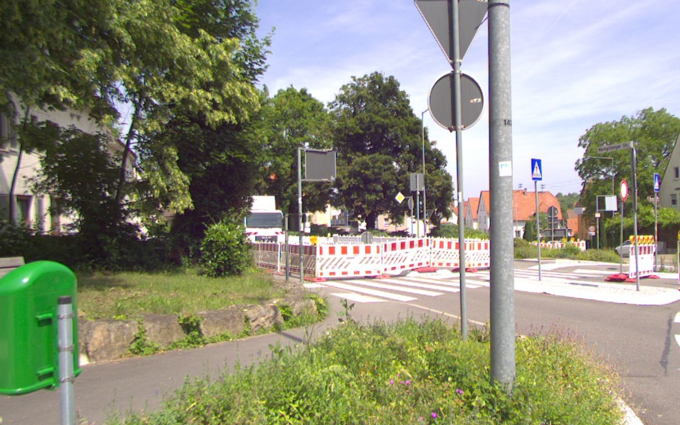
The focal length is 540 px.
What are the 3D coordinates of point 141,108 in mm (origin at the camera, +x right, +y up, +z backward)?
(-3694, 1858, -10322)

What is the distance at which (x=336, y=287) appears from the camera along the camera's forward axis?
14.4 meters

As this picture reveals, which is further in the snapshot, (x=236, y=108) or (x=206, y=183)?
(x=206, y=183)

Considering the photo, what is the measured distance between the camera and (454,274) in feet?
57.7

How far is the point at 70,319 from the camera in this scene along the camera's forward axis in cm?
630

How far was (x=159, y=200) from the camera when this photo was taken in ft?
38.8

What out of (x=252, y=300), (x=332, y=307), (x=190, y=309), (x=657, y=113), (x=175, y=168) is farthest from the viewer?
(x=657, y=113)

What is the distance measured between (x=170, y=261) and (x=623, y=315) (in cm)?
1039

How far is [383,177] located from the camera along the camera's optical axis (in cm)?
4031

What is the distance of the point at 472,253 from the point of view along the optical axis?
19496mm

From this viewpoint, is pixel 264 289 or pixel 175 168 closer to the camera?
pixel 264 289

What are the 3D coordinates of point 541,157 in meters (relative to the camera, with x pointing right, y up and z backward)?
(5.65, 1.49, -15.06)

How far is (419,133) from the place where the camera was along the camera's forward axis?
1708 inches

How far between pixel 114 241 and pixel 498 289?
31.1ft

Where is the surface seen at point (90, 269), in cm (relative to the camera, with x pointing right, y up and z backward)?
(-531, -117, -1179)

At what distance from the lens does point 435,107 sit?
5.60 m

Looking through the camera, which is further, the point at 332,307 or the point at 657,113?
the point at 657,113

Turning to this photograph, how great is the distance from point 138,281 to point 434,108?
6.48 meters

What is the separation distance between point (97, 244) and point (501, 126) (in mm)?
10871

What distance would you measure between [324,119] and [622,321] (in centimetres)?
4336

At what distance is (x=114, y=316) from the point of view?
6632mm

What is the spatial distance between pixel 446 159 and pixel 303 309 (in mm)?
36219

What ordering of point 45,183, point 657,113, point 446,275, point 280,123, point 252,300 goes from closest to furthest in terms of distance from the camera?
1. point 252,300
2. point 45,183
3. point 446,275
4. point 280,123
5. point 657,113
